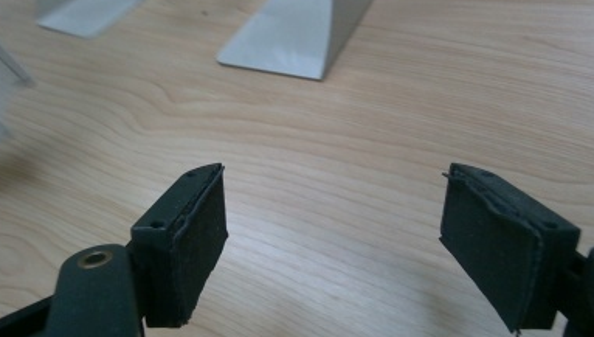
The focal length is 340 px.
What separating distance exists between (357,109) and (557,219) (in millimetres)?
126

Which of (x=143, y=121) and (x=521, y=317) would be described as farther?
(x=143, y=121)

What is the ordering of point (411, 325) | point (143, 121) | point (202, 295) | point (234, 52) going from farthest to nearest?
point (234, 52), point (143, 121), point (202, 295), point (411, 325)

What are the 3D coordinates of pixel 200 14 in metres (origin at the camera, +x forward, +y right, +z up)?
(0.279, -0.080, 0.128)

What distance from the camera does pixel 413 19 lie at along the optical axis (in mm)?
218

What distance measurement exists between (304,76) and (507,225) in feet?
0.510

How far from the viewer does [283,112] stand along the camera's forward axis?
7.54 inches

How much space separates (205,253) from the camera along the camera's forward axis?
0.084 meters

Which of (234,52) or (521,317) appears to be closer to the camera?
(521,317)

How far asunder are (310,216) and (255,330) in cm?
5.0

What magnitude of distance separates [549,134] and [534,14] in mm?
96

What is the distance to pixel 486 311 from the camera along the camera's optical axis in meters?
0.115

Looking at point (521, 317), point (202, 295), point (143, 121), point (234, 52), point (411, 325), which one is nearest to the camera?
point (521, 317)

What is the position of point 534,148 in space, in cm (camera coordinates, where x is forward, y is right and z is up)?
(14.7, 10.6, 0.9)

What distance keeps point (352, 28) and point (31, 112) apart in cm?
23.4

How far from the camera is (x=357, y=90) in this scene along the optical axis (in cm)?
19.0

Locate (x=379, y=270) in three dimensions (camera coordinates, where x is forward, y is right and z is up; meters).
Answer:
(0.131, 0.032, -0.040)

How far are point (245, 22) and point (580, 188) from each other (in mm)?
231

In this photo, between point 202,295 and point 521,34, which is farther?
point 521,34

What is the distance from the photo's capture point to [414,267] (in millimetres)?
129

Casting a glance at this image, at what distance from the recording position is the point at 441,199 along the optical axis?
0.142m

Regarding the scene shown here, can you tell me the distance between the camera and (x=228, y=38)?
24.8 cm

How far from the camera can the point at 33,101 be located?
0.252 metres
